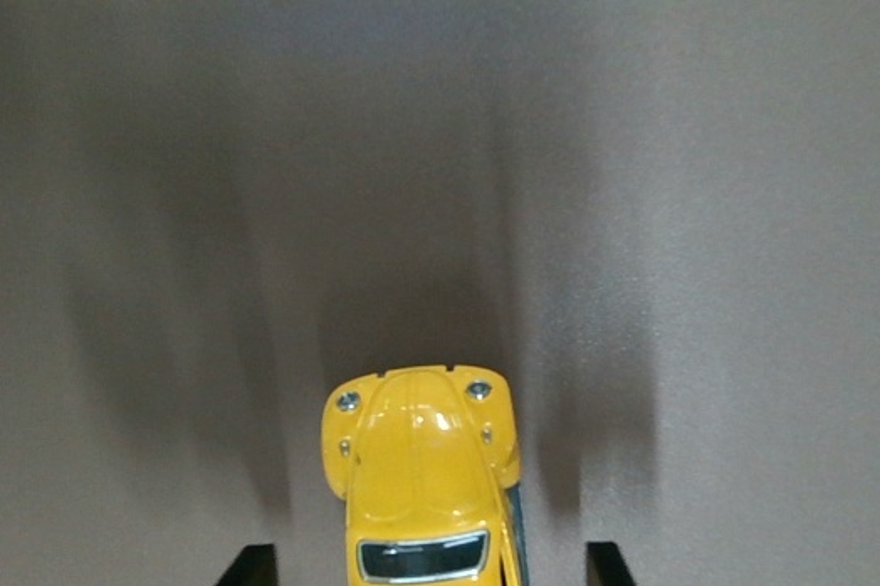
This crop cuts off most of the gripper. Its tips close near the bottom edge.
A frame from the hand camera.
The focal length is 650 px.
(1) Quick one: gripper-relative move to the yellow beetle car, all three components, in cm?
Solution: The yellow beetle car is 0.1 cm left, 3.7 cm up and 2.6 cm back.
